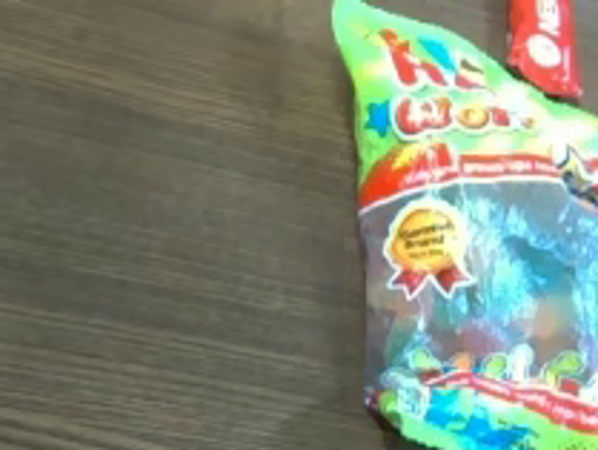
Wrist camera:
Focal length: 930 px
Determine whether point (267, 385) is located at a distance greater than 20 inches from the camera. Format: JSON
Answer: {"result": false}
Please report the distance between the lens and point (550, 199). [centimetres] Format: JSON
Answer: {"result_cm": 30.4}
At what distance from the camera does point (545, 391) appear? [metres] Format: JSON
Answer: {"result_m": 0.287}
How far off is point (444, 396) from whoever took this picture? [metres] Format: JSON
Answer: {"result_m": 0.273}
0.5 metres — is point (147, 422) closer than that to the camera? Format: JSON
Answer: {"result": true}
